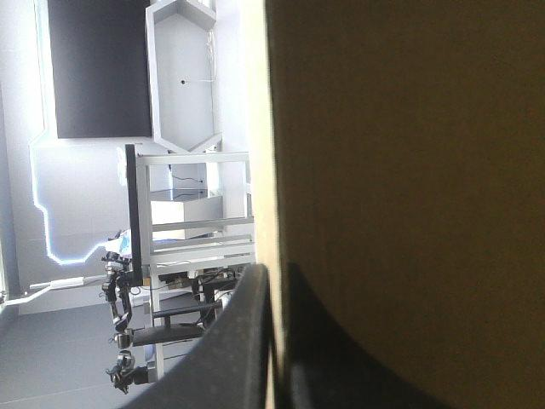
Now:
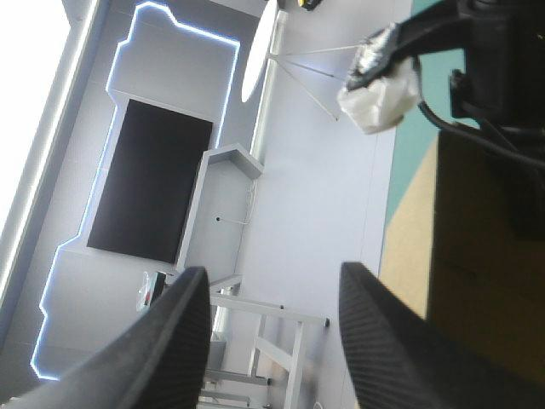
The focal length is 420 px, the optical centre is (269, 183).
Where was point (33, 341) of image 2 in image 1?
[42, 235]
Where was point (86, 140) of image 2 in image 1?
[13, 24]
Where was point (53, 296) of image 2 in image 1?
[44, 192]
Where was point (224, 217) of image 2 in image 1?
[188, 79]
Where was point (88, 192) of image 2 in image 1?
[39, 83]
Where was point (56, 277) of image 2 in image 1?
[40, 174]
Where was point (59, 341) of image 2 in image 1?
[66, 230]
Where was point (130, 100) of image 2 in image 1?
out of view
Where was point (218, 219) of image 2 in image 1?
[183, 82]
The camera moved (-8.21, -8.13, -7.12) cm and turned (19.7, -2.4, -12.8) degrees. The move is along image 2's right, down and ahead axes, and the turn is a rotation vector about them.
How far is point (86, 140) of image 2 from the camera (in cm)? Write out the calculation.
Match in image 1: (13, 24)
Lens distortion: small
Corrected for the turn = (13, 24) rotated by (-19.7, 2.4, 12.8) degrees = (78, 132)
Disparity in x = 78 - 86 = -8 px, too small to triangulate
Depth ~ 634.5 cm
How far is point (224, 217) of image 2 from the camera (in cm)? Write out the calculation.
Match in image 1: (188, 79)
Lens distortion: small
Corrected for the turn = (188, 79) rotated by (-19.7, 2.4, 12.8) degrees = (217, 212)
Disparity in x = 217 - 224 = -7 px, too small to triangulate
Depth ~ 630.7 cm
